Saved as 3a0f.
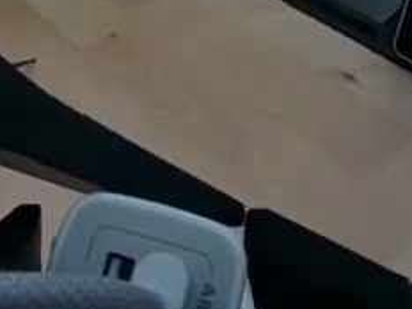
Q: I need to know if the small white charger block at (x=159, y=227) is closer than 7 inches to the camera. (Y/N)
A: Y.
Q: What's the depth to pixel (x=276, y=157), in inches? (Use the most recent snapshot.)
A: The distance between the camera and pixel (x=276, y=157) comes out to 11.7 inches.
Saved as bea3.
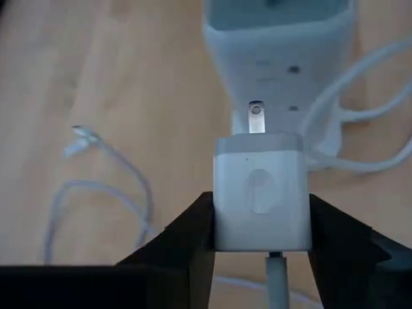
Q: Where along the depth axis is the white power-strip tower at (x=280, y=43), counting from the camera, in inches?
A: In camera coordinates, the white power-strip tower at (x=280, y=43) has a depth of 4.4 inches.
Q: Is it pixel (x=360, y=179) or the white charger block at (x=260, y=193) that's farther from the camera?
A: Of pixel (x=360, y=179) and the white charger block at (x=260, y=193), the one farther from the camera is pixel (x=360, y=179).
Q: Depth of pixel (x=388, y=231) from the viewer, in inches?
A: In camera coordinates, pixel (x=388, y=231) has a depth of 7.6 inches.
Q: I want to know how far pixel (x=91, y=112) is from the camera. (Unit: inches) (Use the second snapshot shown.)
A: Looking through the camera, pixel (x=91, y=112) is about 12.4 inches away.
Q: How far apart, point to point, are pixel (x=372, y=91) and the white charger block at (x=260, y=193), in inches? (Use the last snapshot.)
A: The Euclidean distance from pixel (x=372, y=91) to the white charger block at (x=260, y=193) measures 8.1 inches.
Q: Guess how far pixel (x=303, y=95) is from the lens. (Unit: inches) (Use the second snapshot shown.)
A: The distance between the camera and pixel (x=303, y=95) comes out to 5.5 inches.
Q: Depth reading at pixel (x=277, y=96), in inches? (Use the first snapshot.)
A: Pixel (x=277, y=96) is at a depth of 12.4 inches.
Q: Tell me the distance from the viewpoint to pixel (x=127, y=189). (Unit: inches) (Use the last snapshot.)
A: The distance between the lens and pixel (x=127, y=189) is 10.6 inches.
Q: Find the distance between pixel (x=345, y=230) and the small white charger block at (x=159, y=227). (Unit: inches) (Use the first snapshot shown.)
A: The segment joining pixel (x=345, y=230) and the small white charger block at (x=159, y=227) has a length of 7.9 inches.
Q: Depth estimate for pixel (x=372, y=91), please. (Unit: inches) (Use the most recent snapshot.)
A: In camera coordinates, pixel (x=372, y=91) has a depth of 9.2 inches.
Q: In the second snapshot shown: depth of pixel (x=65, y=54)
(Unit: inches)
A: In camera coordinates, pixel (x=65, y=54) has a depth of 14.1 inches.
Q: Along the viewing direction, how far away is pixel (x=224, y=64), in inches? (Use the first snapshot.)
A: Seen from the camera, pixel (x=224, y=64) lies at a depth of 12.9 inches.
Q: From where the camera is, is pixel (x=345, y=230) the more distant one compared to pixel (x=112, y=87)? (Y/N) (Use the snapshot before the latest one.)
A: N.
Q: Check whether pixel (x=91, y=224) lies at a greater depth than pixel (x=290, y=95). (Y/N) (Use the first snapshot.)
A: N.
